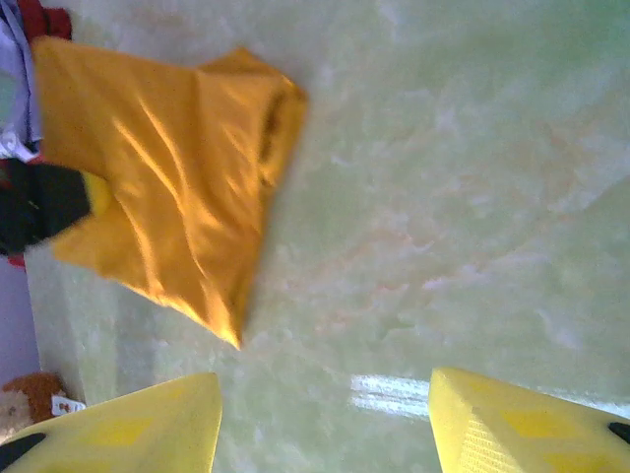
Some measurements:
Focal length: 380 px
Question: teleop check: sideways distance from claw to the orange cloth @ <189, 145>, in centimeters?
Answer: 10.7 cm left.

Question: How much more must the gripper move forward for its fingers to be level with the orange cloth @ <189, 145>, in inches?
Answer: The orange cloth @ <189, 145> is 9.7 in ahead.

